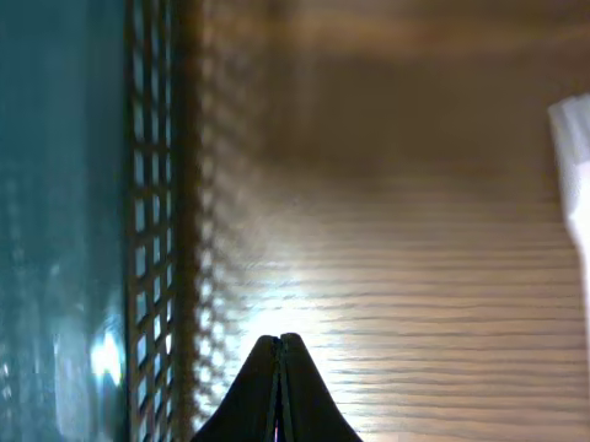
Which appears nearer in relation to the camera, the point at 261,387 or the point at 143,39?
the point at 261,387

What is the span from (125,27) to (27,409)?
6.41 inches

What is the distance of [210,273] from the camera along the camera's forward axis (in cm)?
16.0

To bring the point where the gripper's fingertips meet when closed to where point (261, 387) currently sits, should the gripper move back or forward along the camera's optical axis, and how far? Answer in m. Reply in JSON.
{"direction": "back", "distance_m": 0.024}

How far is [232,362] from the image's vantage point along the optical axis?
0.539 ft

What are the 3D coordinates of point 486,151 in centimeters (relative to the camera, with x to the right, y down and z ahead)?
(7.2, -2.6, 15.3)

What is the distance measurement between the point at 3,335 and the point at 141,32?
5.37 inches

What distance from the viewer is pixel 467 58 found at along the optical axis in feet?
0.489

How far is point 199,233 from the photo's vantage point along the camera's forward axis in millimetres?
158

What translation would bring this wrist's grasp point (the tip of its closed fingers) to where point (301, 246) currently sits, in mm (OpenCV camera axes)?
(7, -24, 63)

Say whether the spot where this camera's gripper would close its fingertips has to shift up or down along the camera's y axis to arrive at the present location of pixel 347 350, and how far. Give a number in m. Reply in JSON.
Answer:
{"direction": "down", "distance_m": 0.018}

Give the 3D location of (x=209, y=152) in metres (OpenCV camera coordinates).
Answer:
(-0.033, -0.027, 0.154)

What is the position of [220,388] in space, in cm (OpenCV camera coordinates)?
(-3.1, 7.0, 16.6)

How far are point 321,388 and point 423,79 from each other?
0.401ft

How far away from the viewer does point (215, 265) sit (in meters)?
0.159

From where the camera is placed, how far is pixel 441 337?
0.532 ft

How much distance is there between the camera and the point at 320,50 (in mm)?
149

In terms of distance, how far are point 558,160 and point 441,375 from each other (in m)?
0.095

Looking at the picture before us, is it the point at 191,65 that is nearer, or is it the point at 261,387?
the point at 261,387

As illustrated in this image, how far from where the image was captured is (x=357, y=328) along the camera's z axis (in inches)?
6.38

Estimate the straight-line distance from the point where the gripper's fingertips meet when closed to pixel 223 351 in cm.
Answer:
7.6

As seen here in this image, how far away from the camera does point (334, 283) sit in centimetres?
16.0

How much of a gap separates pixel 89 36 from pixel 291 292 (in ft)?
0.414

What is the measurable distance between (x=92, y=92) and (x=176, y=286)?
0.083m
